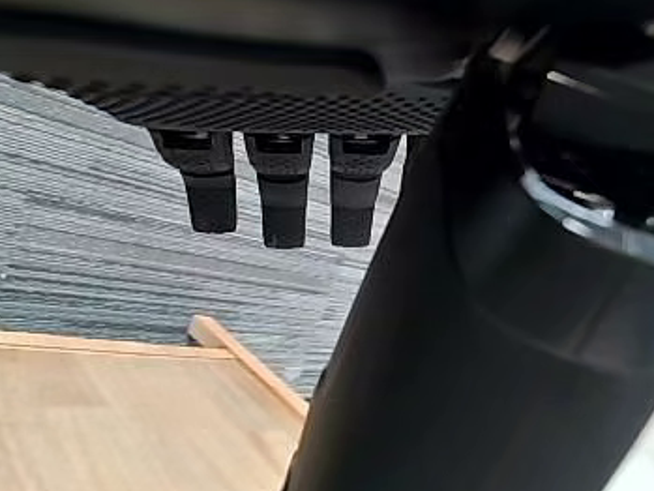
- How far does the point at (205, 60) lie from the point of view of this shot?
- Judging by eye, the point at (205, 60) is 6.4 cm from the camera.
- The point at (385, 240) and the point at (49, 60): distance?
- The Euclidean distance from the point at (385, 240) to the point at (49, 60) measures 4.3 cm.
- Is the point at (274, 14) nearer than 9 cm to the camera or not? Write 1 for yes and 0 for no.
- 1
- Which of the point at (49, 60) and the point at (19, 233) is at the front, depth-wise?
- For the point at (49, 60) versus the point at (19, 233), closer to the camera is the point at (49, 60).
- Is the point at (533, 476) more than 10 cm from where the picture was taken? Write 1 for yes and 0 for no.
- 0
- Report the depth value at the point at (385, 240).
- The point at (385, 240) is at a depth of 6.7 cm.
